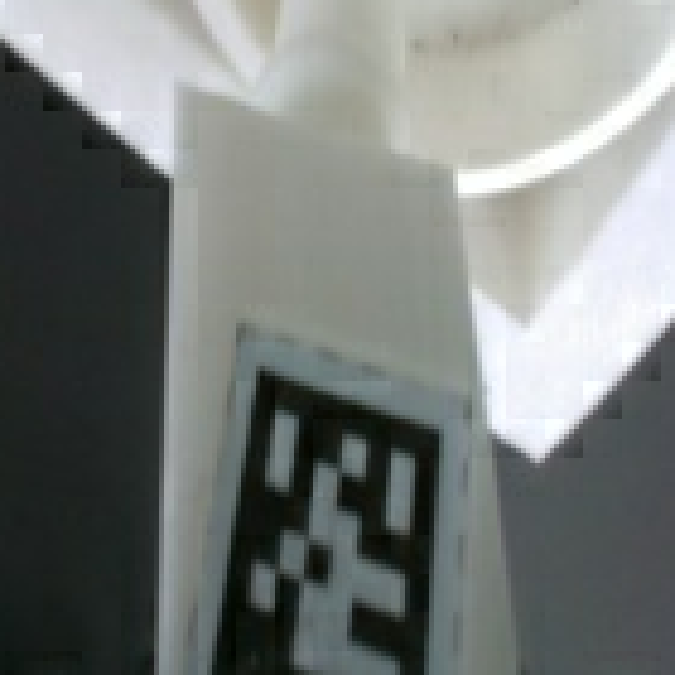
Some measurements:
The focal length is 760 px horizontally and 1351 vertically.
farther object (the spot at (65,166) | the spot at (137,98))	The spot at (65,166).
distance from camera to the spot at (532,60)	15 cm.
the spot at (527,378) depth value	16 cm.
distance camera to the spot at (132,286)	21 cm.
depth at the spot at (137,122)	14 cm.
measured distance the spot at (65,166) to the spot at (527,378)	12 cm.
